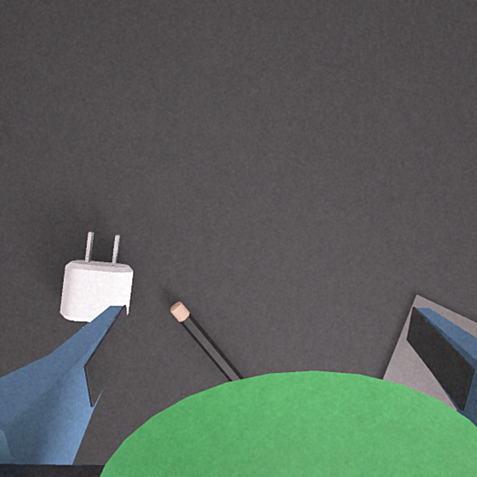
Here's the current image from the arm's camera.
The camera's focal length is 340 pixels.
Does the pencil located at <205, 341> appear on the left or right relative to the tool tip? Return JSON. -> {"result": "left"}
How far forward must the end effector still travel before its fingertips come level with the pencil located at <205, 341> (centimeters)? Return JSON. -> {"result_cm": 5.8}
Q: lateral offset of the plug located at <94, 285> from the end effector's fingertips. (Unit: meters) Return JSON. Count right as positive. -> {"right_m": -0.080}
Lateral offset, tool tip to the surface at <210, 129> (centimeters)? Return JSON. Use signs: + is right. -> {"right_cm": -2.7}
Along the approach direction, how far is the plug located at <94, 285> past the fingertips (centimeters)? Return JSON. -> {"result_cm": 4.3}
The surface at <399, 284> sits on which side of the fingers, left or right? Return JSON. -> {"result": "right"}
